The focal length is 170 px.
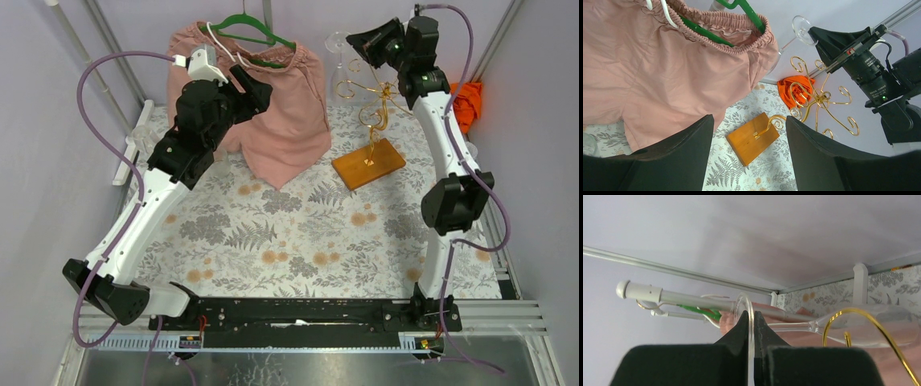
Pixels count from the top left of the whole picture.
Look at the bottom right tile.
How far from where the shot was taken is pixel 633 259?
706 millimetres

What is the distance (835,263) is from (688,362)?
54.7cm

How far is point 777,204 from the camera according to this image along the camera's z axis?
30.8 cm

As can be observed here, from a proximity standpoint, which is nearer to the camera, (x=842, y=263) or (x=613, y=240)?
(x=842, y=263)

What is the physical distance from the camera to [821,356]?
3.2 cm

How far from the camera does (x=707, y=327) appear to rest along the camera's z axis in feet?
2.677

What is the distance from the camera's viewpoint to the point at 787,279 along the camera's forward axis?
717mm

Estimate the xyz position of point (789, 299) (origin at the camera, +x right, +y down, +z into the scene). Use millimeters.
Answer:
(168, 31, 825)

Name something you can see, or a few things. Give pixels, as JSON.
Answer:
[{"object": "thin glass disc", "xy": [745, 308]}]

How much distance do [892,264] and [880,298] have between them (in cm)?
9.4

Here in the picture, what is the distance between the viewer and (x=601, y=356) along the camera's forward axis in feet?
2.148

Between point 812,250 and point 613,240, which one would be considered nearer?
point 812,250

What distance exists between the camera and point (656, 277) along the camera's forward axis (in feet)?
2.482

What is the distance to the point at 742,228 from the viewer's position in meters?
0.397

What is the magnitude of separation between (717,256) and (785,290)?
423 mm

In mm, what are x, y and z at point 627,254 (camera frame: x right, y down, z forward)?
(-506, -151, 683)

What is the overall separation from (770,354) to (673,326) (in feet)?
2.698
